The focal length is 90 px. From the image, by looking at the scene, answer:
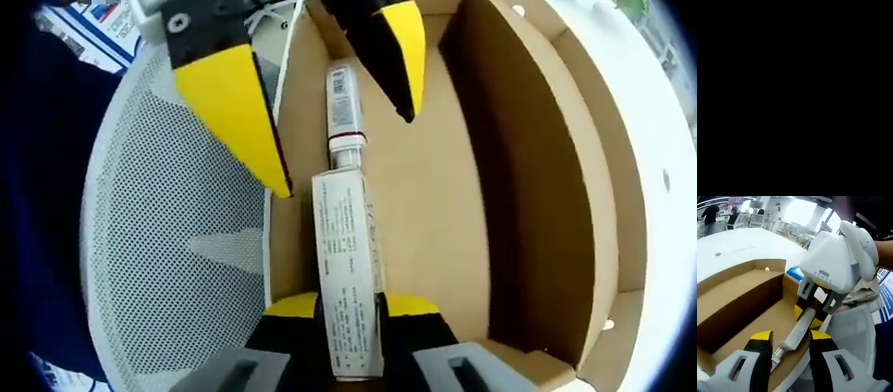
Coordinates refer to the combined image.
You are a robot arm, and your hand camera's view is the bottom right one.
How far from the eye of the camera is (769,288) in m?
0.212

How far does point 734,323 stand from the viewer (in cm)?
15.6

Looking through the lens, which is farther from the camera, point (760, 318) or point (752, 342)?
point (760, 318)

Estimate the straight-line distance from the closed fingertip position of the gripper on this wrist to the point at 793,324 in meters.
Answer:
0.119

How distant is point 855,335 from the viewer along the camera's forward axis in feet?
0.648

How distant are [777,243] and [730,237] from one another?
40.7 cm

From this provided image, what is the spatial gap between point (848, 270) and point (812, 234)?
4571mm

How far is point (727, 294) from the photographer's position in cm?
14.4

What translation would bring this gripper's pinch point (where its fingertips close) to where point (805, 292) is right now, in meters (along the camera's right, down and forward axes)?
(0.028, -0.051, 0.040)

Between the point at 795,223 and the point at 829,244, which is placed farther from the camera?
the point at 795,223

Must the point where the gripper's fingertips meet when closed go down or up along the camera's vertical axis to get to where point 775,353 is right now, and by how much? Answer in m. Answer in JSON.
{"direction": "down", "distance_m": 0.080}

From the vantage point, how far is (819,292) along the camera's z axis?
0.396 m

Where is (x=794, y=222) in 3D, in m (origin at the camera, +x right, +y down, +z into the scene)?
(0.018, -3.804, 3.381)

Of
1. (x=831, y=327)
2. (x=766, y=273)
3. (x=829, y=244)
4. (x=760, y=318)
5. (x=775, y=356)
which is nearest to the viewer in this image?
(x=829, y=244)

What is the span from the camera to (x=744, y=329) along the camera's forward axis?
175 millimetres

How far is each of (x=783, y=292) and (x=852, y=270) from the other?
0.221 metres

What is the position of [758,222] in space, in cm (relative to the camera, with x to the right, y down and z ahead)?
(-118.4, -240.4, 196.3)

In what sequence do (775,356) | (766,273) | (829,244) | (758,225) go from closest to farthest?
1. (829,244)
2. (775,356)
3. (766,273)
4. (758,225)

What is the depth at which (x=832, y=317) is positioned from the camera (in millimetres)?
335

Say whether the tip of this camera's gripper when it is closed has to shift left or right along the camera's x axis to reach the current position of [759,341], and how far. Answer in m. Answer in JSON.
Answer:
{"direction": "left", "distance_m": 0.029}

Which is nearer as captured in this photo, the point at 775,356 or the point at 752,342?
the point at 752,342

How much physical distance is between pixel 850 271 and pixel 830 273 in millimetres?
21

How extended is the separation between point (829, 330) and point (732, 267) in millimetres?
414

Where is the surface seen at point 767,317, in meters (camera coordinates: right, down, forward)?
(-0.075, 0.065, 0.225)

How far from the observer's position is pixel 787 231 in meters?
3.642

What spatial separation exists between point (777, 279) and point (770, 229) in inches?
141.34

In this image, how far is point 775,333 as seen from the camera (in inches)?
8.12
